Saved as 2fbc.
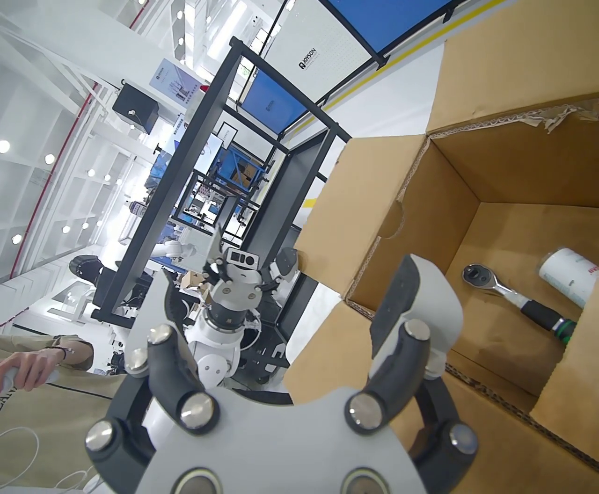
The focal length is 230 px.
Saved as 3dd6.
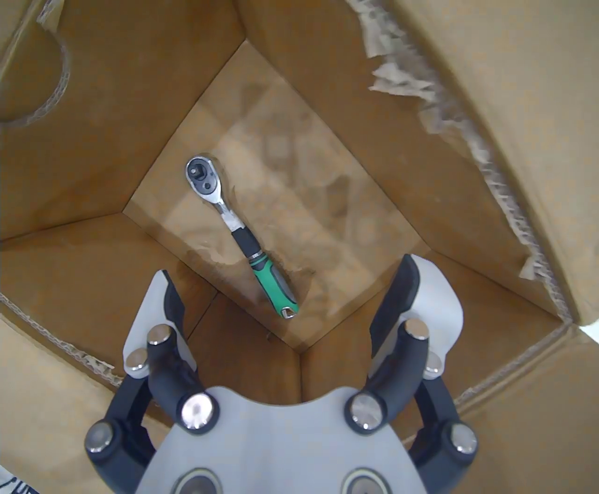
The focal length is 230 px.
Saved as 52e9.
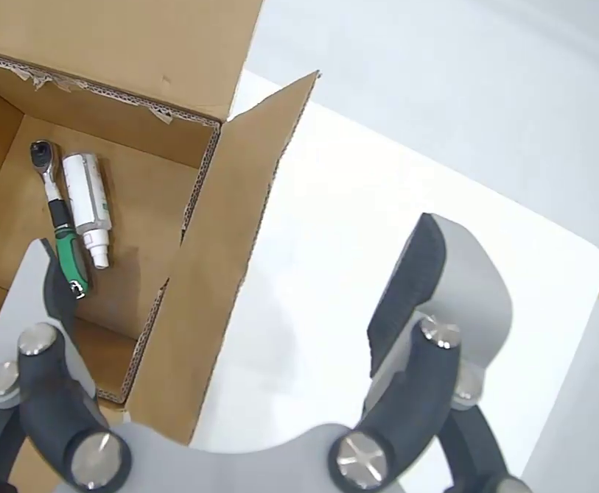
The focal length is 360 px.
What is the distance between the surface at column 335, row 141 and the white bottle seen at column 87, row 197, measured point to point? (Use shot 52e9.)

~0.304 metres

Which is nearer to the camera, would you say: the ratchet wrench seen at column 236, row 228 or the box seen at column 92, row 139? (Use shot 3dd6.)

the box

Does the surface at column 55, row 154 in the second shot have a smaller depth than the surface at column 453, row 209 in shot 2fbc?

yes

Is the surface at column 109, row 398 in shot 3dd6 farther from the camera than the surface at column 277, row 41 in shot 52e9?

no

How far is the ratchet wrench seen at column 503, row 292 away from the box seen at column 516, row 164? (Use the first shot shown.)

~0.144 metres

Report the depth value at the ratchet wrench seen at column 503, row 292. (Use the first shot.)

~0.244 metres

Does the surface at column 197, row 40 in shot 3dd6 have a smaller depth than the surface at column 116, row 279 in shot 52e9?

yes

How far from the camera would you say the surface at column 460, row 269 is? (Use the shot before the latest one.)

~0.216 metres

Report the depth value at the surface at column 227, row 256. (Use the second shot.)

~0.263 metres

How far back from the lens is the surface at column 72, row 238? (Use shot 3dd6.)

~0.177 metres

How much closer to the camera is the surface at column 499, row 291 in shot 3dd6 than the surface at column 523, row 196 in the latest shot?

0.984 metres

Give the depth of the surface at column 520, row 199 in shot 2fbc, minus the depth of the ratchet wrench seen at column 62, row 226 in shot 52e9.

-0.106 metres

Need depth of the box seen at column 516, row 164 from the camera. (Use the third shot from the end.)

~0.232 metres

